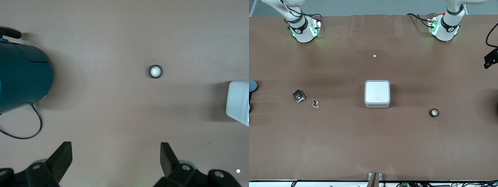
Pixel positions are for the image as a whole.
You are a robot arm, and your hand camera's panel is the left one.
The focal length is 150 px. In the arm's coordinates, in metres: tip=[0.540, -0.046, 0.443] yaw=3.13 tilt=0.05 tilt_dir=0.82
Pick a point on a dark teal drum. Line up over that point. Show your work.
Dark teal drum: at (21, 76)
Spot straight below the gripper: (127, 96)
Gap right in the image ~ -0.299 m
Gap up in the image ~ 0.089 m
Image right, in the arm's axes = (cos(yaw), sin(yaw)) = (cos(3.13), sin(3.13)) = (-1.000, 0.012)
Image up, in the arm's axes = (-sin(yaw), cos(yaw)) = (-0.012, -1.000)
Move = gap right * image right + gap up * image up = -0.299 * (-1.000, 0.012) + 0.089 * (-0.012, -1.000) = (0.298, -0.093) m
Goal = tip + move = (0.540, -0.046) + (0.298, -0.093) = (0.838, -0.139) m
Length of the move = sqrt(0.298**2 + (-0.093)**2) = 0.312 m
Lined up already (within 0.02 m)? 0.312 >= 0.02, so no
